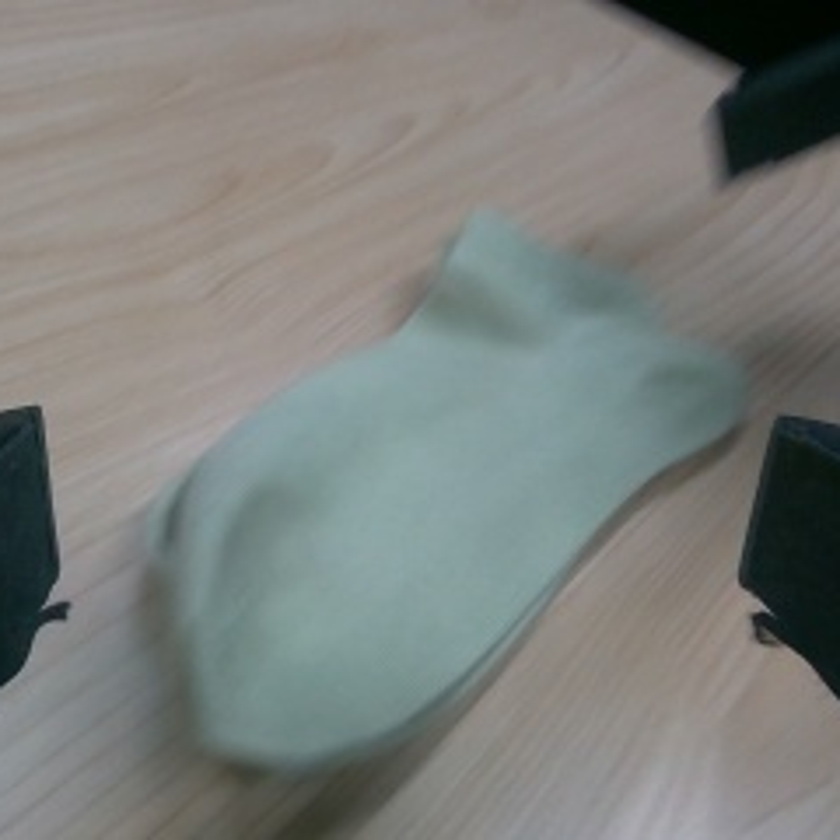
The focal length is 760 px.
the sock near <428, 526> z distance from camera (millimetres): 181
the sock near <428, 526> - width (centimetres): 7.6
